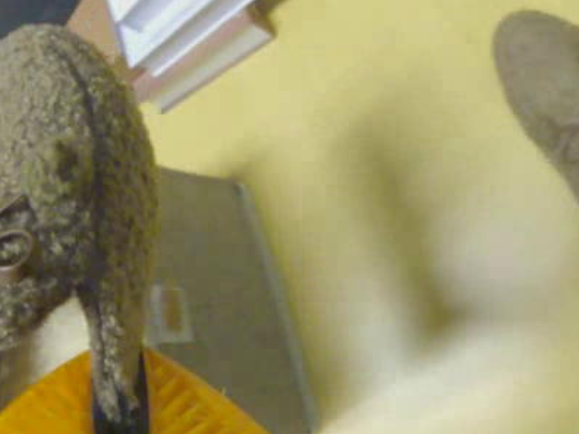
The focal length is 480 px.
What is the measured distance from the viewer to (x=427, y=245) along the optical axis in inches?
13.80

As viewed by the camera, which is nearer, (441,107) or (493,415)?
(493,415)

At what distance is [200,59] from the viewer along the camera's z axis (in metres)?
0.46

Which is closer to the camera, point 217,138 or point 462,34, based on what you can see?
point 462,34

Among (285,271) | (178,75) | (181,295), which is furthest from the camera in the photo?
(178,75)

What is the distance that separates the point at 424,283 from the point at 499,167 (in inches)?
4.25

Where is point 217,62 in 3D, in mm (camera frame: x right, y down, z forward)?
(-68, -183, 472)

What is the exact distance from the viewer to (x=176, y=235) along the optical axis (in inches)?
12.34

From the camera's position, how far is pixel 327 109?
417 millimetres

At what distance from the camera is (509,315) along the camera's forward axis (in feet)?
1.00

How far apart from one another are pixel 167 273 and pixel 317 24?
12.21 inches

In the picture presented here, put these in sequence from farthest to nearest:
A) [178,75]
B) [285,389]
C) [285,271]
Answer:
[178,75], [285,271], [285,389]

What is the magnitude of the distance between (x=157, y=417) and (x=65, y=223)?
0.197ft

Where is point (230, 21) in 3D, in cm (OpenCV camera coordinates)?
(-4.7, -21.7, 43.2)

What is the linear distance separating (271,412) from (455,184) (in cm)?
22.4

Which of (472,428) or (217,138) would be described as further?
(217,138)

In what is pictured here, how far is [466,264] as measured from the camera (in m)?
0.33

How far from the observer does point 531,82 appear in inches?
10.61

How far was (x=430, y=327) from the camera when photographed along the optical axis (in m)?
0.34

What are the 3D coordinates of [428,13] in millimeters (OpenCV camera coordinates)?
(134, -189, 372)

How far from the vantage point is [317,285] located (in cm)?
39.2

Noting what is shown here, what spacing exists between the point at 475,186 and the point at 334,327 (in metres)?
0.16

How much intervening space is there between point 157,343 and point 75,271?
15.4cm
